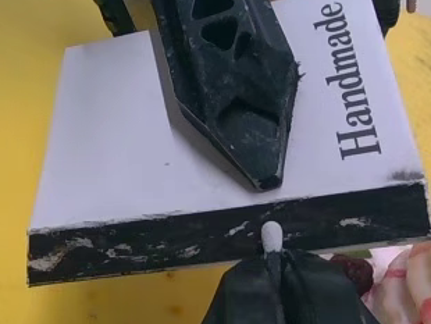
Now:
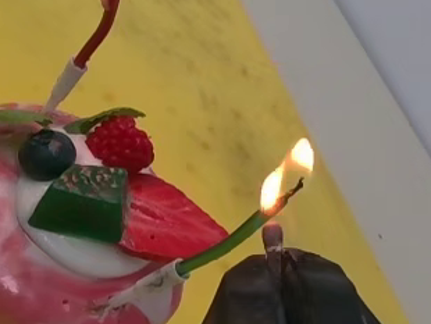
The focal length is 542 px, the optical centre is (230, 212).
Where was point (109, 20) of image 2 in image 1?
out of view
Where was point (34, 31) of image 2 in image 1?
hidden
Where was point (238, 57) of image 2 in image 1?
out of view
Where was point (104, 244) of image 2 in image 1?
out of view
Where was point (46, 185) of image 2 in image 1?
out of view
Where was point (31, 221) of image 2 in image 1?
out of view
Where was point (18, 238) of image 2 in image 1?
out of view
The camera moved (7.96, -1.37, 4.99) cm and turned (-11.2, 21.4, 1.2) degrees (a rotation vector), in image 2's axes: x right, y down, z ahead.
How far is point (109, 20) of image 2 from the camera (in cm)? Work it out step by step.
Same point in image 1: out of view, so can't triangulate
Depth ≈ 14.5 cm
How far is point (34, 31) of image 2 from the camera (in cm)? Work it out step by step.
Same point in image 1: hidden, so can't triangulate
Depth ≈ 28.8 cm
